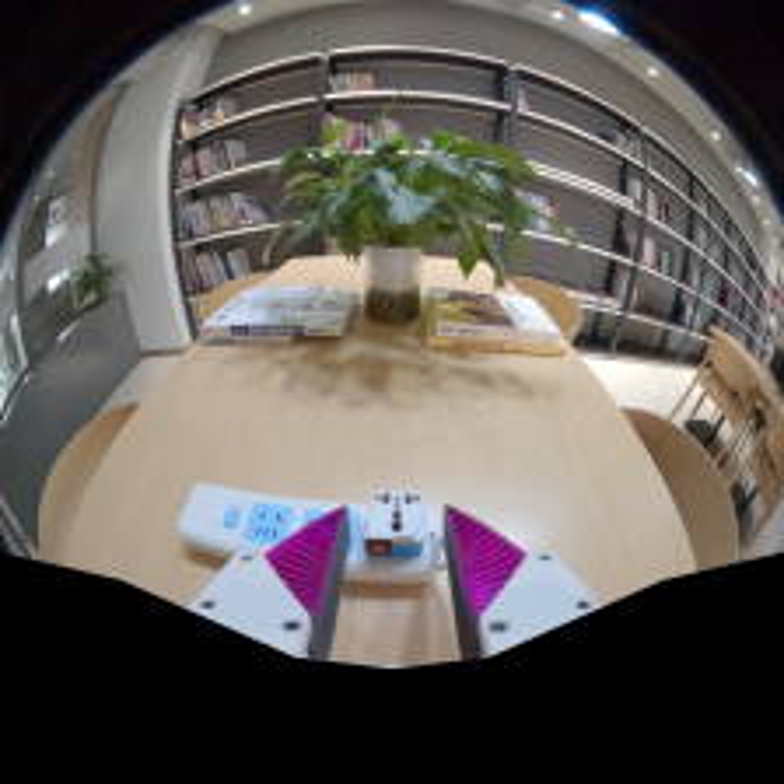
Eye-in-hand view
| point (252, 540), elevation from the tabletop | 0.029 metres. |
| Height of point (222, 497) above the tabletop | 0.030 metres. |
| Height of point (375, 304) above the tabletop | 0.032 metres. |
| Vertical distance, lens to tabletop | 0.219 metres. |
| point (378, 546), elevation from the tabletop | 0.050 metres. |
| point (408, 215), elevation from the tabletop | 0.195 metres. |
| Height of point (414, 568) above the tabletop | 0.029 metres. |
